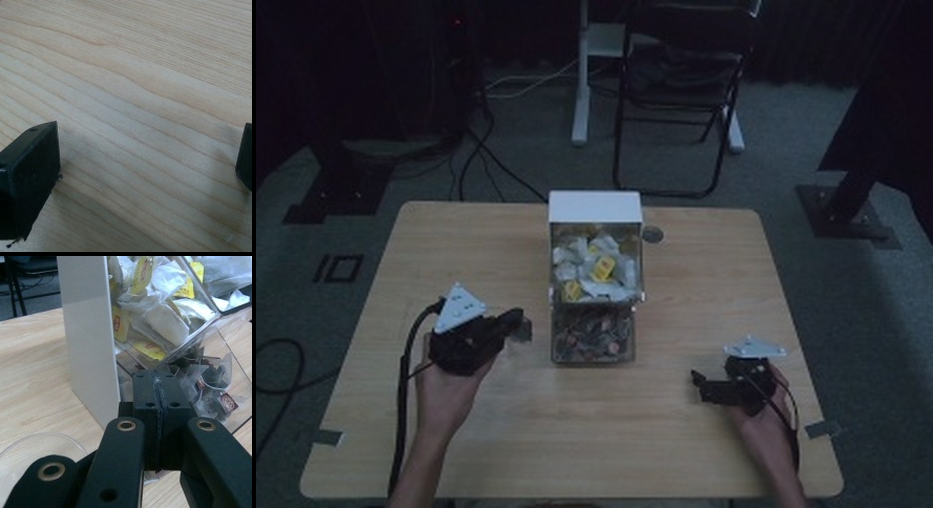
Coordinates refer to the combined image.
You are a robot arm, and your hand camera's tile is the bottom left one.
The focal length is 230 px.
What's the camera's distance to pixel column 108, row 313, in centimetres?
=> Around 17.7 cm.
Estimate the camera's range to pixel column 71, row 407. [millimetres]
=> 312 mm, roughly.
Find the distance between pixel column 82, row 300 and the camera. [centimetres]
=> Its depth is about 20.3 cm.
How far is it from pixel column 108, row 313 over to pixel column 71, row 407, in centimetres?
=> I'd say 17.2 cm.
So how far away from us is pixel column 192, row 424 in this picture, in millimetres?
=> 75 mm, roughly.
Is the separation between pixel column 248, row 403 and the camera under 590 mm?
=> Yes.
